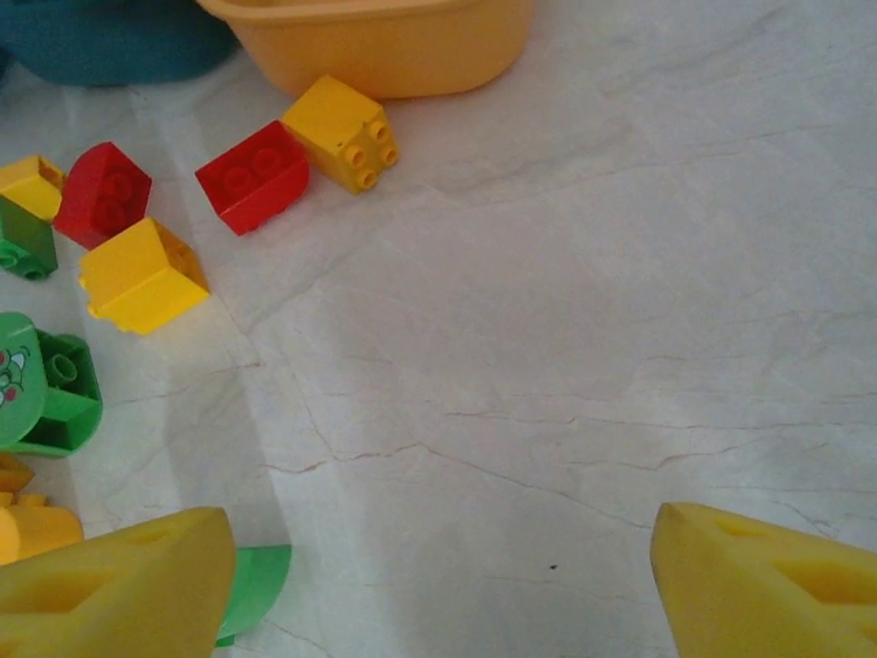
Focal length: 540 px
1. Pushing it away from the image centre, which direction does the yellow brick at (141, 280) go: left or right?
left
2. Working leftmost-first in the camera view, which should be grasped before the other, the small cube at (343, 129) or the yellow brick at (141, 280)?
the yellow brick
